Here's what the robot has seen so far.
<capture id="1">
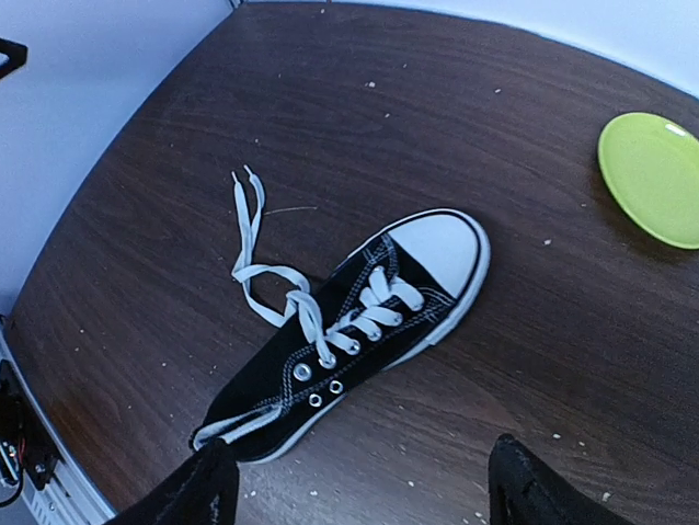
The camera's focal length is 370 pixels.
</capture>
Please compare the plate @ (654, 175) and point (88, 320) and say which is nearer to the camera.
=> plate @ (654, 175)
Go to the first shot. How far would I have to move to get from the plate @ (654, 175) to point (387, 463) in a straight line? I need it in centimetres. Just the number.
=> 34.5
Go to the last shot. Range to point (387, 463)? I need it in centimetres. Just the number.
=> 23.8
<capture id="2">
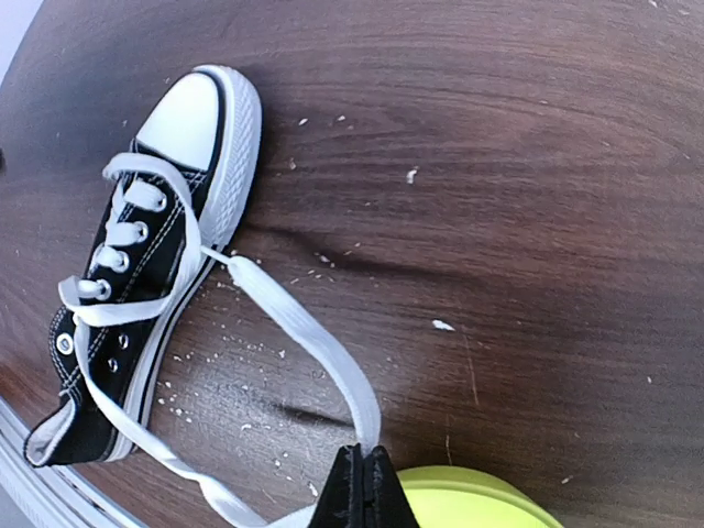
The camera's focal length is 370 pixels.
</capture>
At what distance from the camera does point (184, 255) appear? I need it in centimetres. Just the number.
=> 16.0
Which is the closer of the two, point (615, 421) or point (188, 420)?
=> point (615, 421)
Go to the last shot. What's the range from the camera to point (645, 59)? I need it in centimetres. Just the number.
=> 13.9
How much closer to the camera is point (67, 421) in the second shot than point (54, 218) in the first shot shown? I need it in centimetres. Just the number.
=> 30.5
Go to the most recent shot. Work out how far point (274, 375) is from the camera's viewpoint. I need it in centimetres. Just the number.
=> 17.3
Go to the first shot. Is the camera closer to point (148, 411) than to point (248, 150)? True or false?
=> true
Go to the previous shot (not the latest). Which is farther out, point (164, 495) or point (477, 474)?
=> point (477, 474)
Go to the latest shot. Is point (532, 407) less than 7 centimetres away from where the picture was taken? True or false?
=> false
